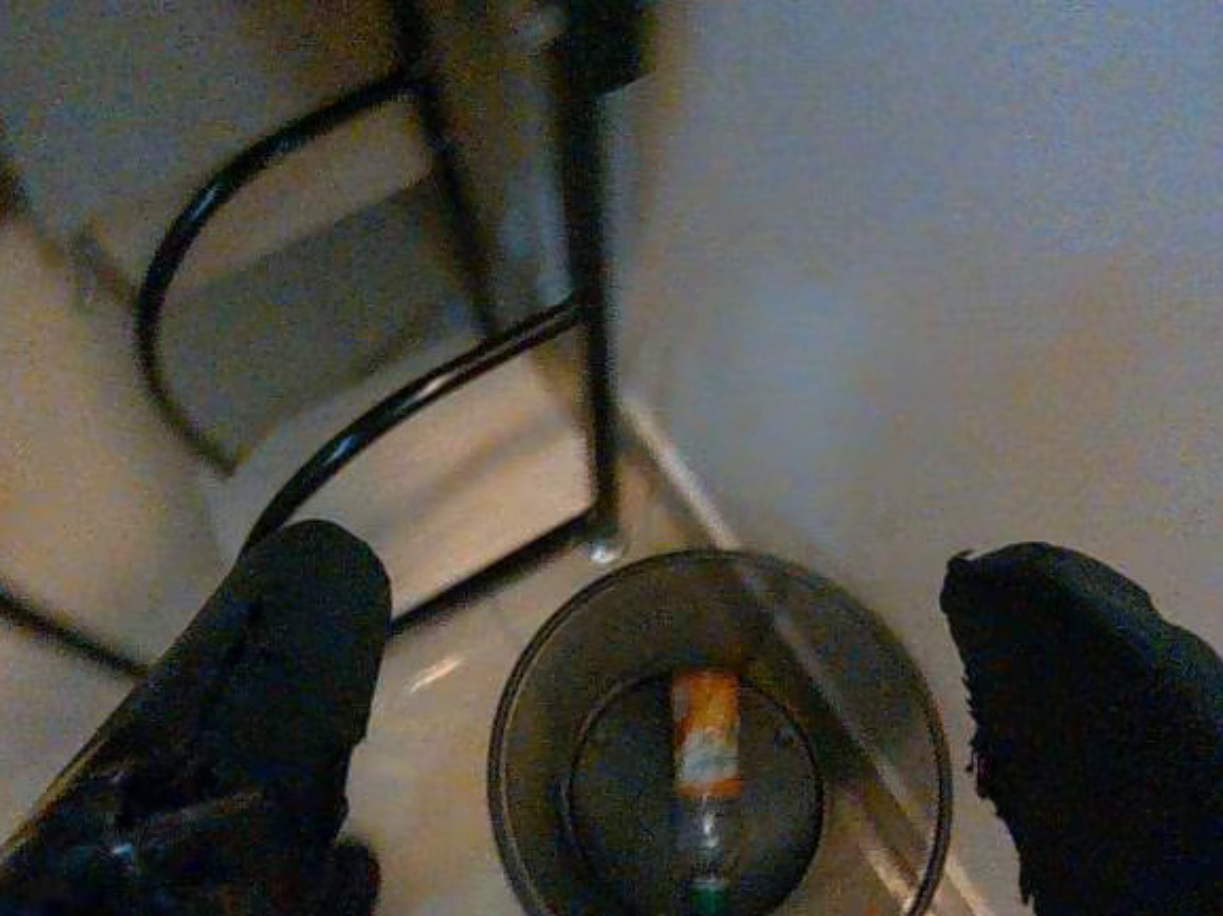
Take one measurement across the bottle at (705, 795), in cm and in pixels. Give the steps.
Actual size ≈ 4.9 cm
Edges: (676, 796), (739, 794)
Size in pixels = √((739 − 676)² + (796 − 794)²) = 63 px
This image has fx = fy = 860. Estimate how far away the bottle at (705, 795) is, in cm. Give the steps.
Distance = focal length × actual size ÷ size in pixels = 860 × 4.9 ÷ 63 = 66.9 cm
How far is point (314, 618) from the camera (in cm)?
8.2
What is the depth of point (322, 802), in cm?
7.4
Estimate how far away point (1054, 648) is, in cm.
8.3
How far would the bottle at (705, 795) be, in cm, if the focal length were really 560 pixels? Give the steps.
Distance = focal length × actual size ÷ size in pixels = 560 × 4.9 ÷ 63 = 43.6 cm
